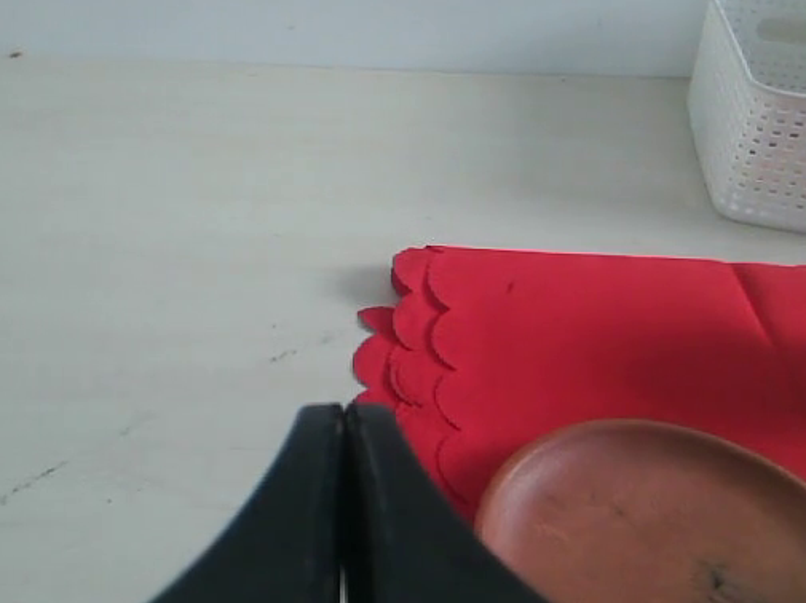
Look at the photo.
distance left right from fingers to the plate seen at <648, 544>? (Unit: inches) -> Just about 4.3 inches right.
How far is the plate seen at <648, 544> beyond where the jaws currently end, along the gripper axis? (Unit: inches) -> 5.2 inches in the pointing direction.
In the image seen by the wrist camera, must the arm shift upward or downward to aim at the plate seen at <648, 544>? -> Direction: down.
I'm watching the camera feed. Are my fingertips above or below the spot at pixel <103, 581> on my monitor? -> In the image, the fingertips are above the spot at pixel <103, 581>.
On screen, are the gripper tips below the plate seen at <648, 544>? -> No.
